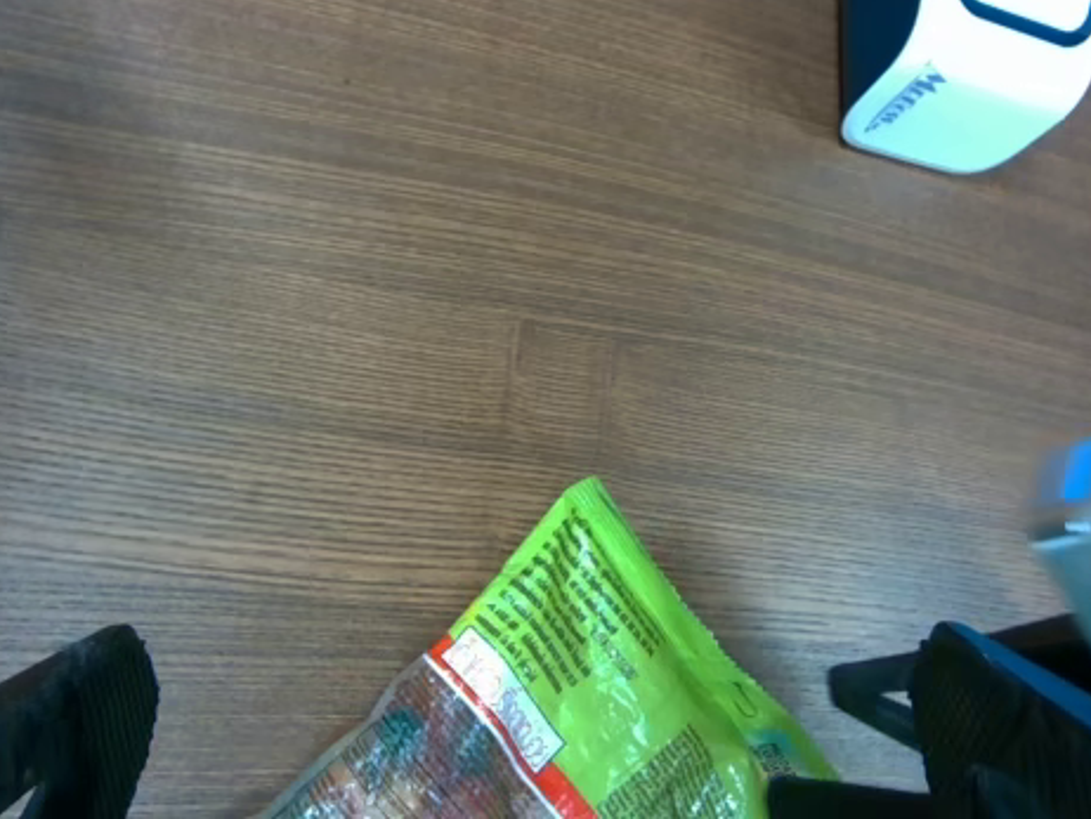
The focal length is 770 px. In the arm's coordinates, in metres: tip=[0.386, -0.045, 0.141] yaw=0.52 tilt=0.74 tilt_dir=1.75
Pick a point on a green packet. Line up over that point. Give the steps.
Green packet: pixel (575, 711)
Where the gripper would land: (388, 614)
Error right in the image: about 0.054 m
Error up in the image: about -0.027 m
Image right, in the arm's axes = (cos(yaw), sin(yaw)) = (cos(0.52), sin(0.52)) = (0.868, 0.497)
Image up, in the arm's axes = (-sin(yaw), cos(yaw)) = (-0.497, 0.868)
Move = error right * image right + error up * image up = 0.054 * (0.868, 0.497) + (-0.027) * (-0.497, 0.868) = (0.060, 0.003) m
New position = tip + move = (0.386, -0.045) + (0.060, 0.003) = (0.446, -0.042) m
Distance to move = sqrt(0.060^2 + 0.003^2) = 0.060 m
Lined up before the move (within 0.02 m)? 0.060 >= 0.02, so no
